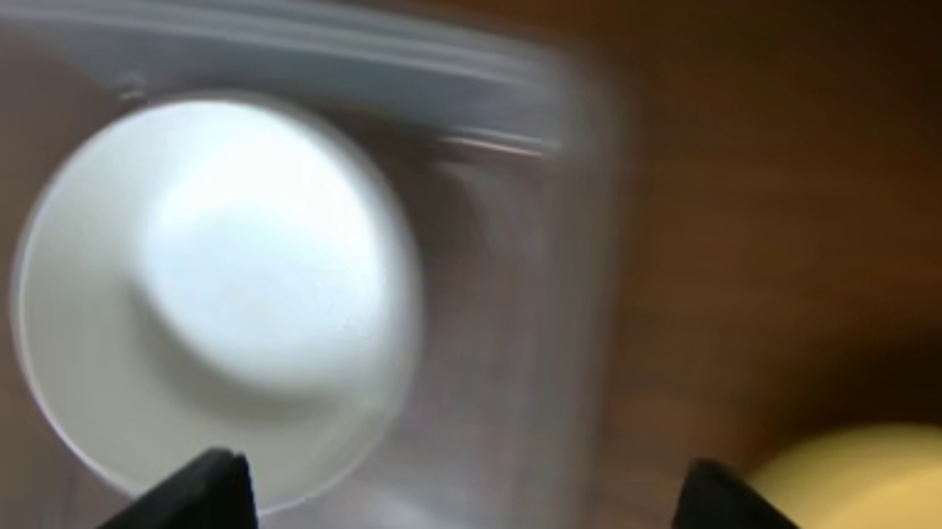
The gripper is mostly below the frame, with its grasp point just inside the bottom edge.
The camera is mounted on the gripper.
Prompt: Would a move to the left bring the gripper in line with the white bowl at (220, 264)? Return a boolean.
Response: true

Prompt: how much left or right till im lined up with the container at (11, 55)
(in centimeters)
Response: left: 18 cm

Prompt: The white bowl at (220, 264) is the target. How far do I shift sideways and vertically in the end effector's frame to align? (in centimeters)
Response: left: 8 cm; down: 5 cm

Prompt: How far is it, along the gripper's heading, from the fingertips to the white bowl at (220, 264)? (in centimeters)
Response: about 16 cm

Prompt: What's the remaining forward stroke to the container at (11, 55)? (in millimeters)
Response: about 237 mm

